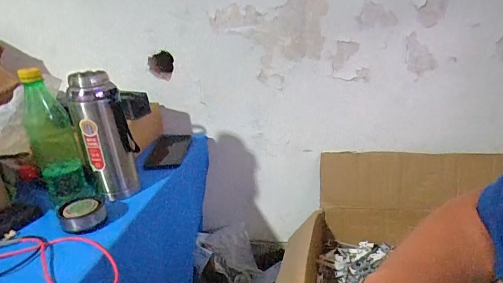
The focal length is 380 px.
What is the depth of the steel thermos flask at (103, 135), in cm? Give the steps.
Endpoints: (81, 71), (127, 198)
Physical span ~ 23.9 cm
Span in the image = sqrt((127 - 81)**2 + (198 - 71)**2) = 135 px
Depth = focal length * physical span / span in the image = 380 * 23.9 / 135 = 67.3 cm
